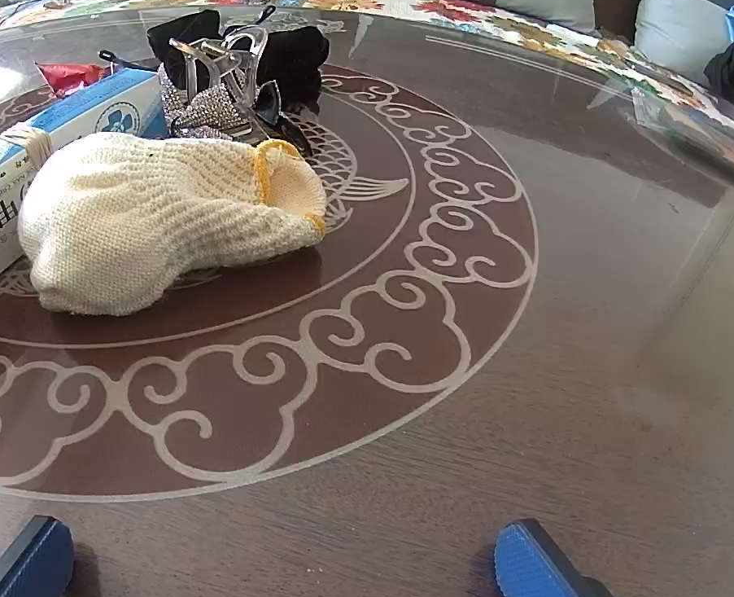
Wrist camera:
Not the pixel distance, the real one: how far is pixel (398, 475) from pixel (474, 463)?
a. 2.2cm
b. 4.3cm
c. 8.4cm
a
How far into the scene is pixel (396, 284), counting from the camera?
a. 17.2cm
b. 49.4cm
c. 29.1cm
a
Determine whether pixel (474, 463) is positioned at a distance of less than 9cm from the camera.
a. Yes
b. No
b
